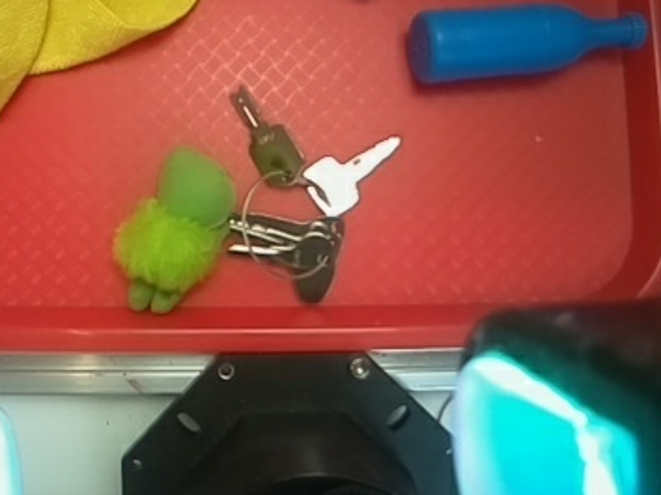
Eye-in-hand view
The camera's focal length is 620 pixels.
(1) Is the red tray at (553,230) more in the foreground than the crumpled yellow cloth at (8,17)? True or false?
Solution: False
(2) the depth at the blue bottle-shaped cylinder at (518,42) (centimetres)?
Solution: 31.1
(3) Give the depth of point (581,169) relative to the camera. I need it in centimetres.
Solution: 34.6
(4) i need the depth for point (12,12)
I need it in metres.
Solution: 0.275
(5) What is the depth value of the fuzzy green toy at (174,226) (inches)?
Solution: 11.3
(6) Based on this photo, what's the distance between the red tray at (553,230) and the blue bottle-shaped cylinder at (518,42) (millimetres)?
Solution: 101
